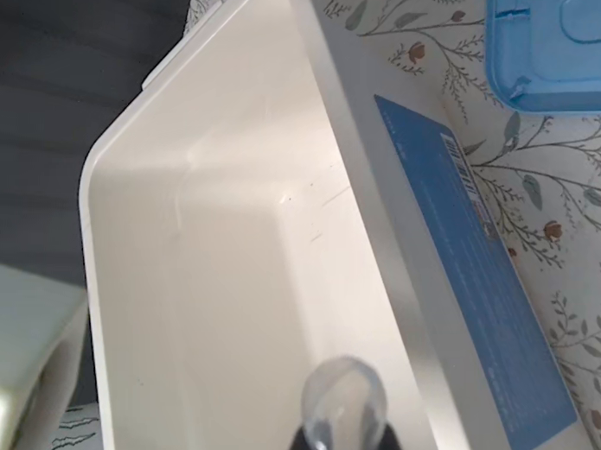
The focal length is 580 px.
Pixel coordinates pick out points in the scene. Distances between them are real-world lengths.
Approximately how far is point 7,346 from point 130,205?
13.47 inches

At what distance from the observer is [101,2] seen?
63.2 centimetres

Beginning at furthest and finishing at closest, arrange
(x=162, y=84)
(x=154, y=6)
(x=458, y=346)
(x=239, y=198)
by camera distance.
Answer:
(x=154, y=6)
(x=239, y=198)
(x=162, y=84)
(x=458, y=346)

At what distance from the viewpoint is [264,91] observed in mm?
390

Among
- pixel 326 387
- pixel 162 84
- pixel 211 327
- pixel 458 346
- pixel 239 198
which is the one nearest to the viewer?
pixel 326 387

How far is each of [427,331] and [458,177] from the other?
0.516 ft

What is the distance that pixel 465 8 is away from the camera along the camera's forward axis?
410mm

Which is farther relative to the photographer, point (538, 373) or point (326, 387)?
point (538, 373)

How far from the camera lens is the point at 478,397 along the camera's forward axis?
257 millimetres

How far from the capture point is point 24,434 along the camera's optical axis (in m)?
0.101

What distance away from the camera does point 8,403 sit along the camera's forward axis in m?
0.094

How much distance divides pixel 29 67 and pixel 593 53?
1.746 ft

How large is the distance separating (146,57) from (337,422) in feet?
2.150

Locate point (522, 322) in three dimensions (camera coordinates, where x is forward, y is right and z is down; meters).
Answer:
(0.331, 0.125, 0.050)

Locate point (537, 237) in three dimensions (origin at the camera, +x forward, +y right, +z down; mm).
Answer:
(370, 153, 7)

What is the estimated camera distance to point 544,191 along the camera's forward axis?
0.367 meters

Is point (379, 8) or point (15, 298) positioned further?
point (379, 8)

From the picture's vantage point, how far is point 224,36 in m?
0.337

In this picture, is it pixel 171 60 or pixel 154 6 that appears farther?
pixel 154 6

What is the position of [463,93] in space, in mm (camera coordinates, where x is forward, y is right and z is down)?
(409, 119, -90)

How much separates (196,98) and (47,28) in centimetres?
31.4

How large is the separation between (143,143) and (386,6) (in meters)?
0.219

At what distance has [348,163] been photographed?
0.848 ft
